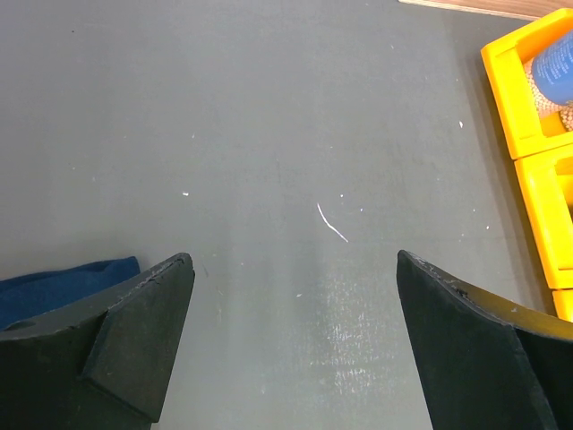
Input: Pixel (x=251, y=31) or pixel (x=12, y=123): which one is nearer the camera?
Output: Pixel (x=12, y=123).
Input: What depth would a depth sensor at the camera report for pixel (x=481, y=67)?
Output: 37.7 cm.
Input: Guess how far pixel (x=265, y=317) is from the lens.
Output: 26.7 cm.
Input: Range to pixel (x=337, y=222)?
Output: 29.8 cm.
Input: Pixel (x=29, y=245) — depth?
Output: 24.2 cm.
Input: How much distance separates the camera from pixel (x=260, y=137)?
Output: 30.0 cm.
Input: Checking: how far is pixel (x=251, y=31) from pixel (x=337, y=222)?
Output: 19.3 cm.
